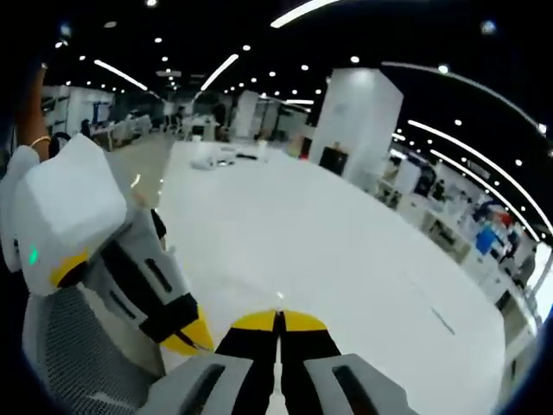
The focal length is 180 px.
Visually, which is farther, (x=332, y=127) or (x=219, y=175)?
(x=332, y=127)

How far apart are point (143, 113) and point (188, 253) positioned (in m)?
5.969

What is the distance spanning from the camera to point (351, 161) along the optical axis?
242.9 cm

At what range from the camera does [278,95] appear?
187.92 inches

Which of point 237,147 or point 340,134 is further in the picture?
point 340,134

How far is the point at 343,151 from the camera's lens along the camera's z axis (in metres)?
2.452

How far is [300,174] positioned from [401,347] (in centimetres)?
102.3

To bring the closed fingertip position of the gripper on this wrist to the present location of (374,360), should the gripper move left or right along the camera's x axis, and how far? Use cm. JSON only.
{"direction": "right", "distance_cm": 15.4}

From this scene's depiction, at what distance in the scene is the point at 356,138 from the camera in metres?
2.300

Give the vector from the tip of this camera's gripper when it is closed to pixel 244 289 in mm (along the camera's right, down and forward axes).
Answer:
(-68, 63, 175)

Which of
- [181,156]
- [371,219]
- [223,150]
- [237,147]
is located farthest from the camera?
[237,147]

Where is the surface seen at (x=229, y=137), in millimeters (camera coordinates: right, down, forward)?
(-1451, -2580, 5020)

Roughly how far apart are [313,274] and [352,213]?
465 mm

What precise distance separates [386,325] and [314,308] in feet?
0.548

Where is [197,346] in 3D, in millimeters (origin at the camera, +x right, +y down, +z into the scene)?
(-75, 117, 131)

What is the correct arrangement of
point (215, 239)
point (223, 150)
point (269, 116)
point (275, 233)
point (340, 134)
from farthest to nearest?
point (269, 116) → point (340, 134) → point (223, 150) → point (275, 233) → point (215, 239)

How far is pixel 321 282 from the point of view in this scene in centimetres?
36.0

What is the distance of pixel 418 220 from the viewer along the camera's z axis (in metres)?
1.790

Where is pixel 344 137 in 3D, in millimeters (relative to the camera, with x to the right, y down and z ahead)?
(1028, -1295, 2449)

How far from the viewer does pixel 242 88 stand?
14.436 feet

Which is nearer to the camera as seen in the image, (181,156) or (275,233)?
(275,233)

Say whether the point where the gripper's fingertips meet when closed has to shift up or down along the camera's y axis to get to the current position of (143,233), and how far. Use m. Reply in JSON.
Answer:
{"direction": "up", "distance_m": 0.048}

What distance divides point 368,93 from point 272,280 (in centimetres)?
293.1

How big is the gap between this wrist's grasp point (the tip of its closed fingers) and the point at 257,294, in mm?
190

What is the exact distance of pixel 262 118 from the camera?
16.711ft

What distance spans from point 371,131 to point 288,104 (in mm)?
3597

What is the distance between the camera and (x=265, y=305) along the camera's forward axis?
0.283 meters
